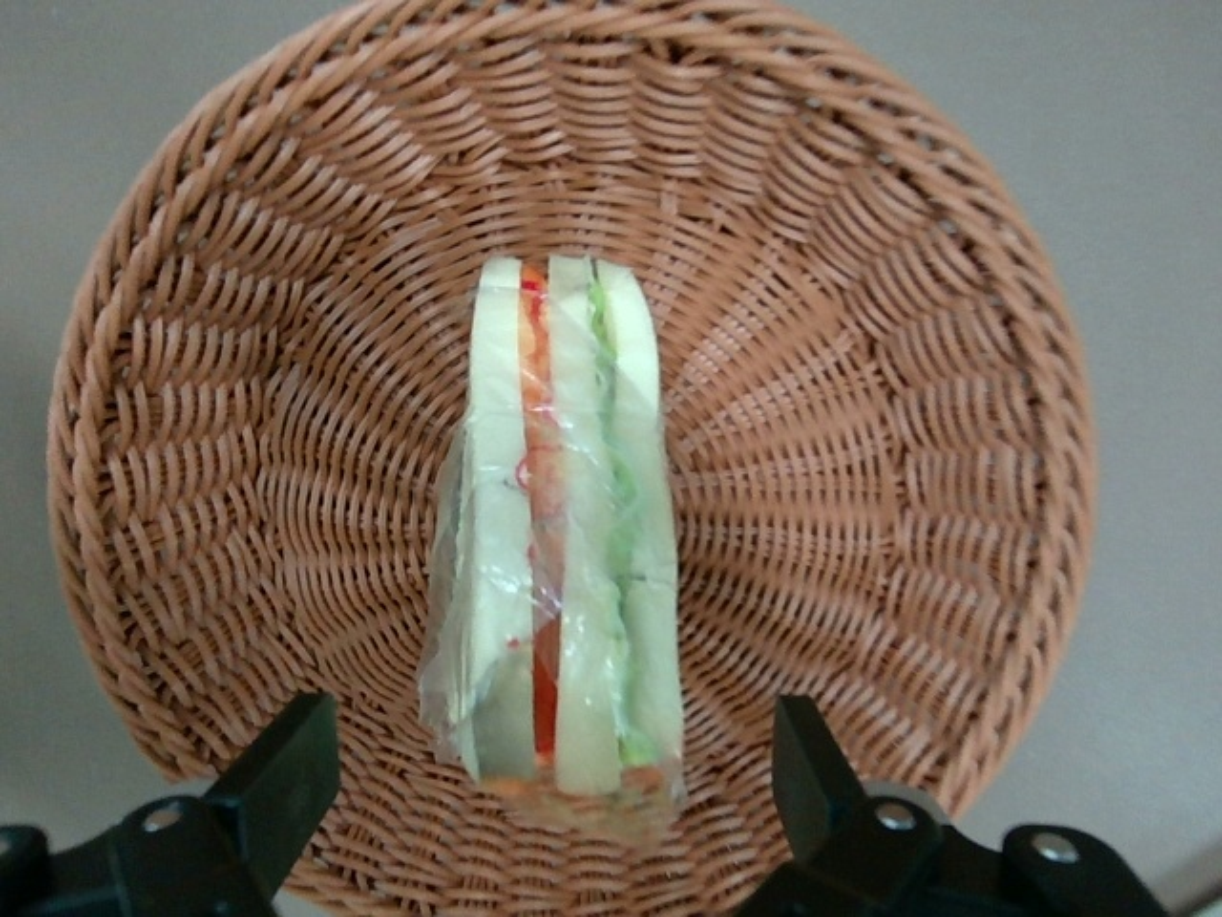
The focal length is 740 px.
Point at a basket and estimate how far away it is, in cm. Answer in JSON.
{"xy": [231, 383], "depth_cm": 23.8}
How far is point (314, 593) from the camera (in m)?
0.26
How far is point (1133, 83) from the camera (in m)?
0.23
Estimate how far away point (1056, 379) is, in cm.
19.4
